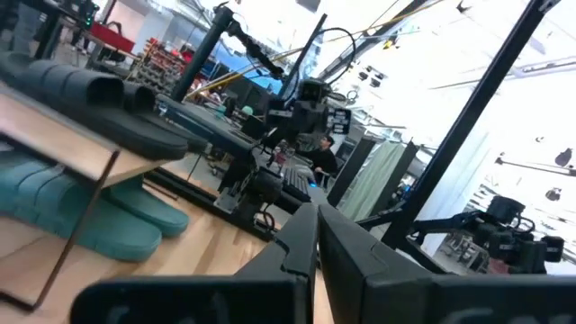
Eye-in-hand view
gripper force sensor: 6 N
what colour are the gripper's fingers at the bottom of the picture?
black
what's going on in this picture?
a tilted view of a busy robotics workspace, with a shoe rack holding slides on the left, robot arms mounted on dark frames, and a person sitting in the background.
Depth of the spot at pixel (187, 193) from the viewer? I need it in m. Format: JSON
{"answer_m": 0.71}
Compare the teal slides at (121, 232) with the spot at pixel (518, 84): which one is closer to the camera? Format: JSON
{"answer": "teal slides at (121, 232)"}
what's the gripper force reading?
6 N
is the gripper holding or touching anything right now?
no, it doesn't look like it's holding anything.
